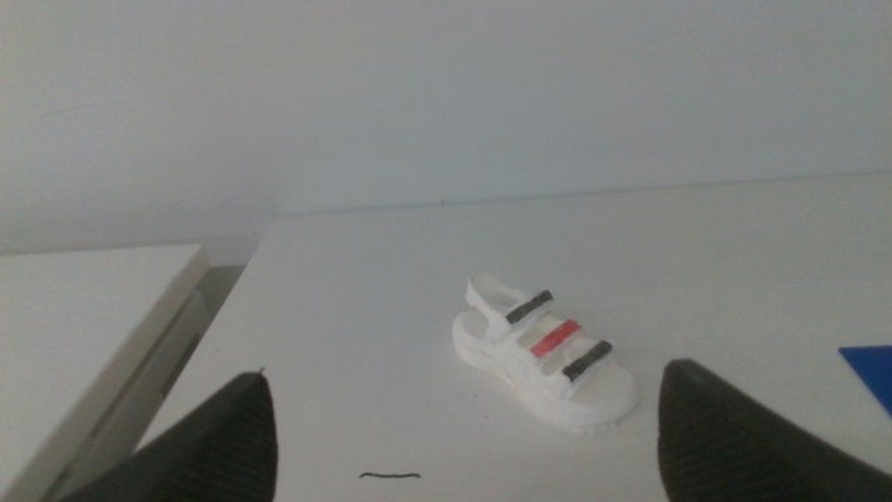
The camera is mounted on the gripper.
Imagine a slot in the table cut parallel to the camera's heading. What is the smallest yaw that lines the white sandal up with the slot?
Around 40°
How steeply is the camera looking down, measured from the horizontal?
Around 28°
